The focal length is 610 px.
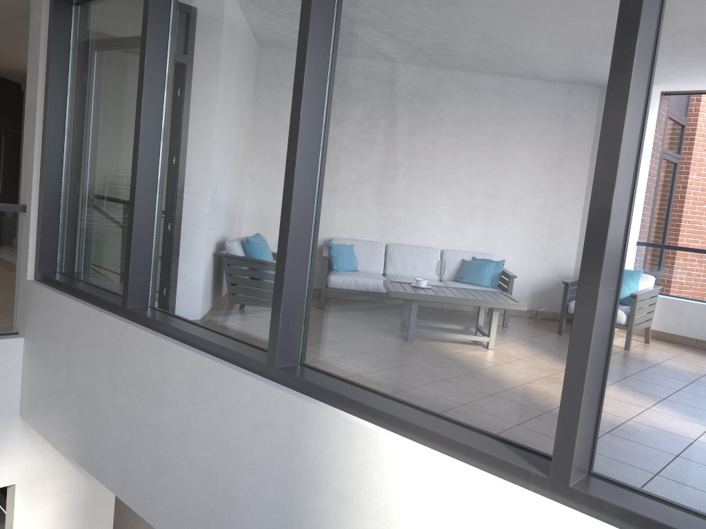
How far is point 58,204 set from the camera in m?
4.15

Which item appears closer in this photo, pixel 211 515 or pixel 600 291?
pixel 600 291

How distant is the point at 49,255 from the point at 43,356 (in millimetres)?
694

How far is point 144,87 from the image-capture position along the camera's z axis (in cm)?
319

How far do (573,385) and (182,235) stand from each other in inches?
85.5

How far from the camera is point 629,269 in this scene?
1683 mm

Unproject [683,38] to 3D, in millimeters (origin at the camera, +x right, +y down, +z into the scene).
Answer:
(860, -589, 1591)

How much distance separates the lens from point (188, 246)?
313 centimetres

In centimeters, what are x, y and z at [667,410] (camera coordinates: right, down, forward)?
(83, 39, 162)

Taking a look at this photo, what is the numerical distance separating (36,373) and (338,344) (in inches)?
103

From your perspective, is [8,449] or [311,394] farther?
[8,449]

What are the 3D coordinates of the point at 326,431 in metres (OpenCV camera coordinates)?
(-0.10, 0.61, 2.23)

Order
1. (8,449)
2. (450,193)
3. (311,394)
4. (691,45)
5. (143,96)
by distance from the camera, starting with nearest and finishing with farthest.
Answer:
(691,45) < (450,193) < (311,394) < (143,96) < (8,449)

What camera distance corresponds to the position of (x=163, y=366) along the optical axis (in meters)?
2.98

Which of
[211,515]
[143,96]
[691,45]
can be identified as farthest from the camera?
[143,96]

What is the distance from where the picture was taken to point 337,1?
2.42 meters

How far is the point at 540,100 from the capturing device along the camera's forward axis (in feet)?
6.09

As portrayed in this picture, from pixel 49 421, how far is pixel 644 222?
3.70 metres

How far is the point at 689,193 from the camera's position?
1583 mm

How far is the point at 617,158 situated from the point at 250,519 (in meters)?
1.97

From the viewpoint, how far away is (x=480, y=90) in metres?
1.99

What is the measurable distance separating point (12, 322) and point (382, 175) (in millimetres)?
3205

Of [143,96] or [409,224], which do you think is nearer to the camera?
[409,224]
